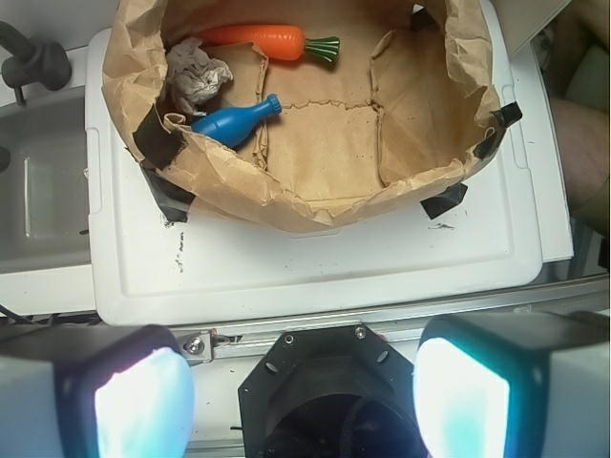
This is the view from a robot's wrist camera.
<question>Say the depth of pixel (398, 318).</question>
<answer>About 28 cm from the camera.</answer>
<question>Find the depth of pixel (299, 333).</question>
<answer>Close to 27 cm.</answer>
<question>camera to the white tray seen at (315, 268) distance pls</question>
<answer>Its depth is about 28 cm.</answer>
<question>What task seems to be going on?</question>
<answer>Picking or placing items in a bag</answer>
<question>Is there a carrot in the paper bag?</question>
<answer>Yes, a toy-like one.</answer>
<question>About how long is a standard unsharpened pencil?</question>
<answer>About 19 cm</answer>
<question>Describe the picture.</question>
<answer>A robot gripper's view looks down on an open brown paper bag taped to a white surface, holding a carrot, a blue bottle-shaped object and a crumpled wad, with a grey sink at the left.</answer>
